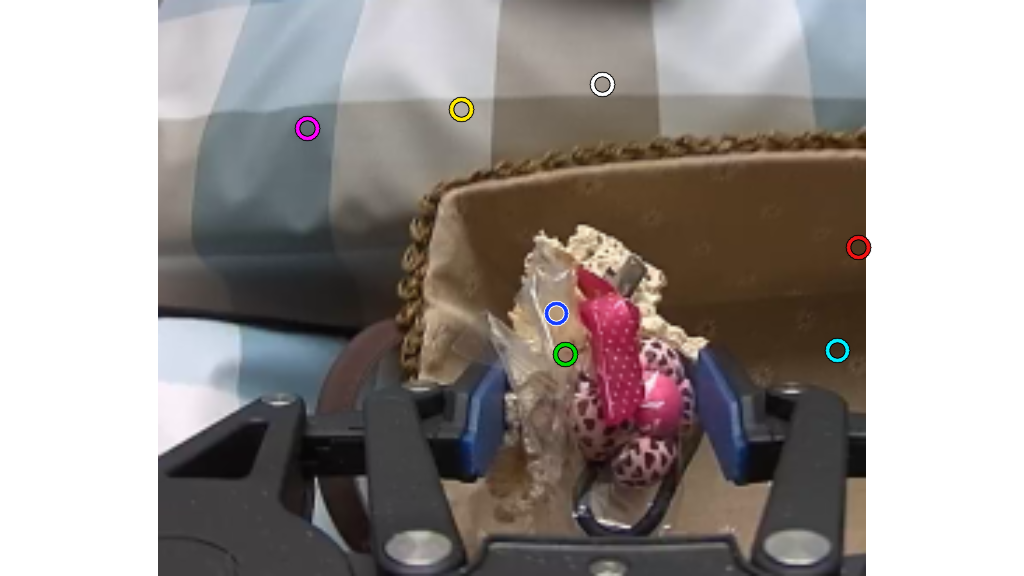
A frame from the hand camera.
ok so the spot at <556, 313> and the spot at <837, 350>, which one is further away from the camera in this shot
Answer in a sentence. The spot at <837, 350>, it's more distant.
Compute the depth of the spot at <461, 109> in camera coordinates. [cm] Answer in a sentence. That's 23.4 cm.
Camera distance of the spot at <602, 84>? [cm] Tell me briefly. 23.0 cm.
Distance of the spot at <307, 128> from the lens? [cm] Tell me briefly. Close to 23.9 cm.
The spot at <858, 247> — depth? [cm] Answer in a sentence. It's 23.9 cm away.
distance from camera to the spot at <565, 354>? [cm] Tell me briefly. Depth: 13.5 cm.
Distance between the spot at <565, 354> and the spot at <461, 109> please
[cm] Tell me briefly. Approximately 13.1 cm.
